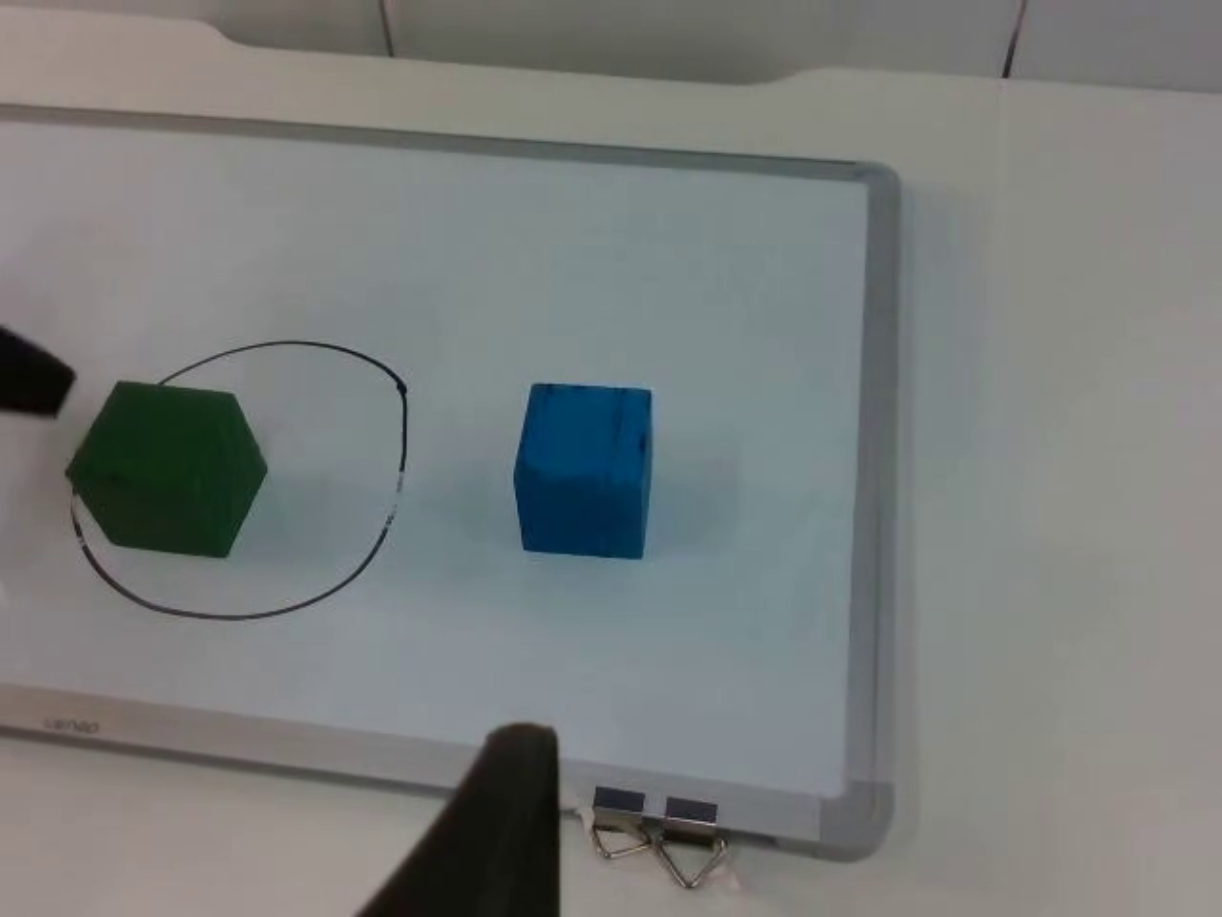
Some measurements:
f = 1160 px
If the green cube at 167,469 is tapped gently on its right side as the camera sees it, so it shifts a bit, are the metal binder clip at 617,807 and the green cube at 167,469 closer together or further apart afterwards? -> Further apart
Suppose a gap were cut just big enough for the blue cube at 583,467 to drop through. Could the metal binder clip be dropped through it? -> Yes
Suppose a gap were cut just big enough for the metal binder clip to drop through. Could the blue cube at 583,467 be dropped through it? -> No
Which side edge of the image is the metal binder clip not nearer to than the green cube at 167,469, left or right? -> Left
